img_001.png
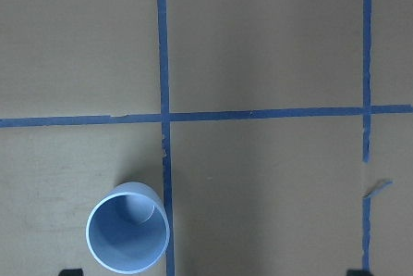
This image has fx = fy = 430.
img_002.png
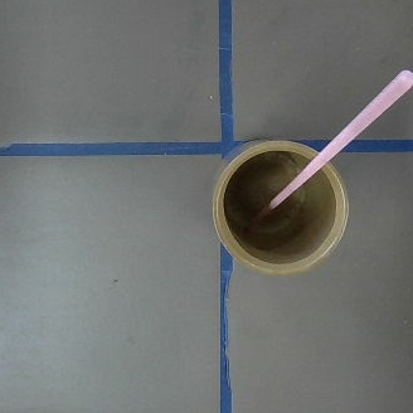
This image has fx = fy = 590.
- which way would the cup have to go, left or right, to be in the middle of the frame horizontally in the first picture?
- Right.
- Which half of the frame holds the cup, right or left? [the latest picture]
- Right.
